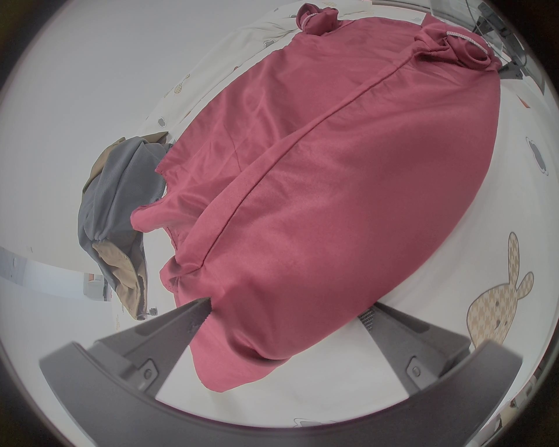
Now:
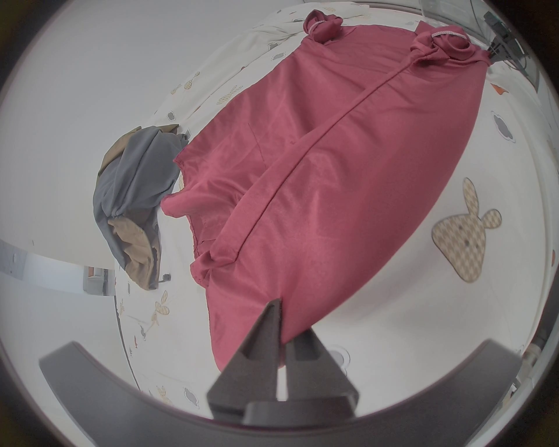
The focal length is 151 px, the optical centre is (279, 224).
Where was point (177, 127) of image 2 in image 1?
[166, 135]
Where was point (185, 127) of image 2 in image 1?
[174, 134]
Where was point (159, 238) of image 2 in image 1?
[145, 264]
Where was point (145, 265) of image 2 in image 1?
[134, 291]
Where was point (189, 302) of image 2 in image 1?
hidden
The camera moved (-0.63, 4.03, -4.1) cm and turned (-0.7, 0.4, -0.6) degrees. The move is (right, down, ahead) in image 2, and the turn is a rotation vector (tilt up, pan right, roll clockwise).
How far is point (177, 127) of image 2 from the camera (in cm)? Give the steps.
Same point in image 1: (166, 135)
Lens distortion: too large to triangulate
Depth by eye ~ 39.3 cm
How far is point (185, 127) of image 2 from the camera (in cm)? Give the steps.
Same point in image 1: (174, 134)
Lens distortion: too large to triangulate
Depth by eye ~ 38.0 cm
